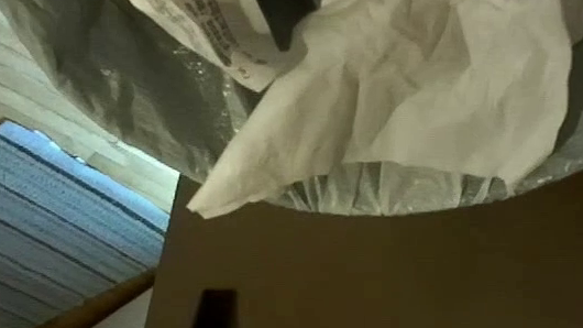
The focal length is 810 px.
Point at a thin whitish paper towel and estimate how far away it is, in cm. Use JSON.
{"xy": [422, 84], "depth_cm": 34.7}
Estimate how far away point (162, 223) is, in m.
2.37
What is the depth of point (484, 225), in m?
0.69
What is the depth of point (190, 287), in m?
1.11
